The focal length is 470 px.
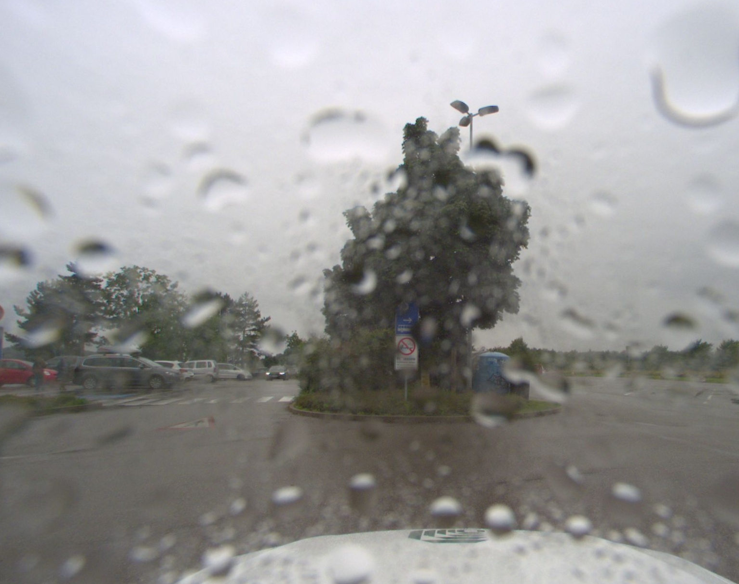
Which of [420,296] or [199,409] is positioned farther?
[199,409]

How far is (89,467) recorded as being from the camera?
7045mm

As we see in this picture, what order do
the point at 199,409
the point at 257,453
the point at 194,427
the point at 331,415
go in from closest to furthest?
the point at 257,453, the point at 194,427, the point at 331,415, the point at 199,409

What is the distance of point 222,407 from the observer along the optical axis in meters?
14.7

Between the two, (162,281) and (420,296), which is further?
(162,281)

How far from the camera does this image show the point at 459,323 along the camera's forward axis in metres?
12.2

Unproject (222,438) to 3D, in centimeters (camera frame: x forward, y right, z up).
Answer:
(904, -270, -273)

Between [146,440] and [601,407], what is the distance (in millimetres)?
12227

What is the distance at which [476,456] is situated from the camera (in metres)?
6.70

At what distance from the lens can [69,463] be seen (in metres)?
7.30

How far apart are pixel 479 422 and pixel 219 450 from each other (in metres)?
5.70

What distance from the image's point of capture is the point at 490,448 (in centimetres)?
717

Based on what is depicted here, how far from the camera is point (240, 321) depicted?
6836 centimetres

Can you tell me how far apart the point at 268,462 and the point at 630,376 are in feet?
188

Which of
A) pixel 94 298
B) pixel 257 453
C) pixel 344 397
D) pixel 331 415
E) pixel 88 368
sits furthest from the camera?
pixel 94 298

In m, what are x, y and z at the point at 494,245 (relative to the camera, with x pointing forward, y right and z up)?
(11.58, 3.18, 1.16)

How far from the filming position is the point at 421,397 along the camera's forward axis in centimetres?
1214

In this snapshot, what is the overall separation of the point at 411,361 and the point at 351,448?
15.1 ft

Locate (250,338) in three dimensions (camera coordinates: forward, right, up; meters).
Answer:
(67.75, -15.97, -6.47)

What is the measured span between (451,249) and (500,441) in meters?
5.07

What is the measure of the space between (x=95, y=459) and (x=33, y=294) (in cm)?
6623

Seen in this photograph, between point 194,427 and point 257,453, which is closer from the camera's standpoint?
point 257,453

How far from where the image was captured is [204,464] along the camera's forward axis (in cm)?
686
